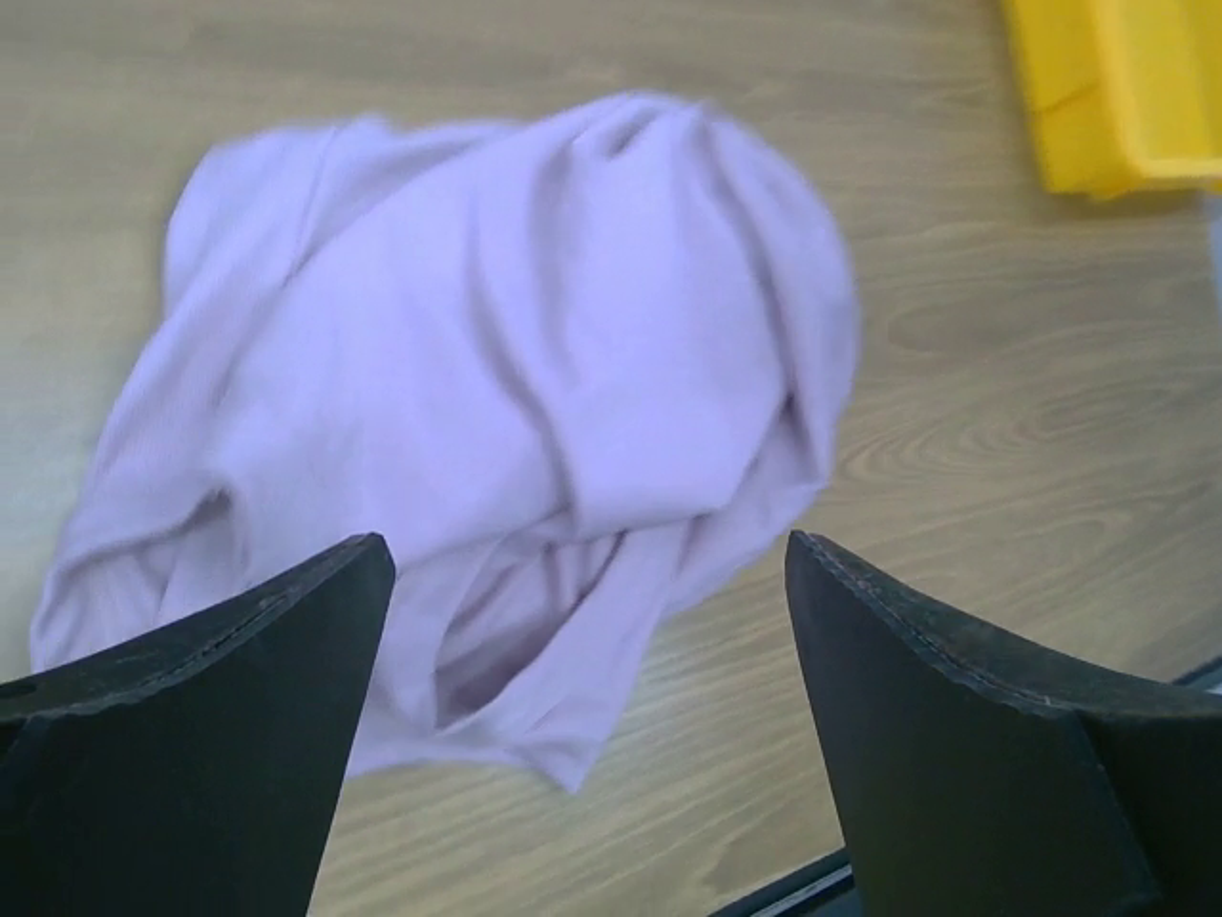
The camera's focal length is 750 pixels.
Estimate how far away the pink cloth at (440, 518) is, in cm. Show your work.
True span ≈ 28.5 cm
Edges: (357, 772), (575, 110)
Span in the image = √((575 − 357)² + (772 − 110)²) = 697 px
Depth = focal length × true span / span in the image = 750 × 28.5 / 697 = 30.7 cm
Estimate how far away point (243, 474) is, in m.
0.264
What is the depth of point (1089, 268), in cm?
50.9
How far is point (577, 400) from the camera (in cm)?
28.4
